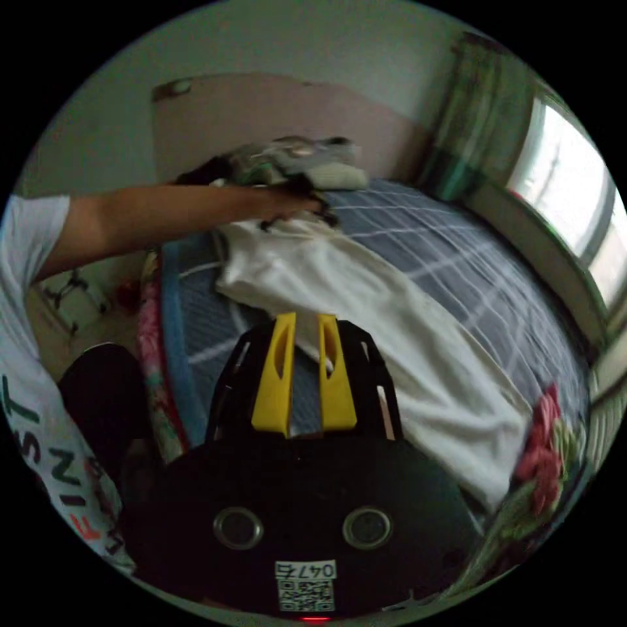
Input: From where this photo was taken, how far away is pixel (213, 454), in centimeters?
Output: I'd say 4.2 cm.
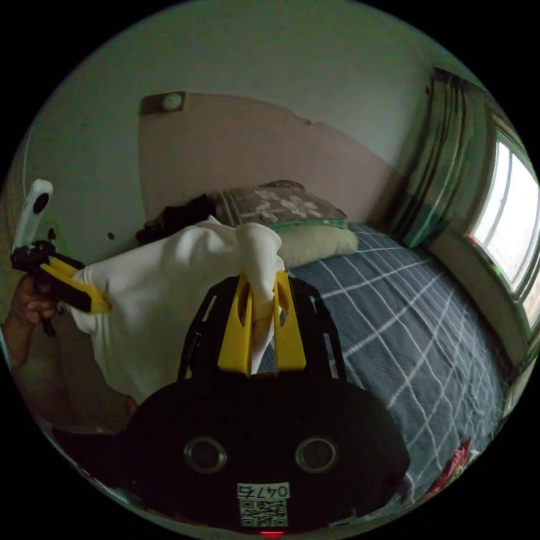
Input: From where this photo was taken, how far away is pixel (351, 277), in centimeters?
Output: I'd say 59.0 cm.
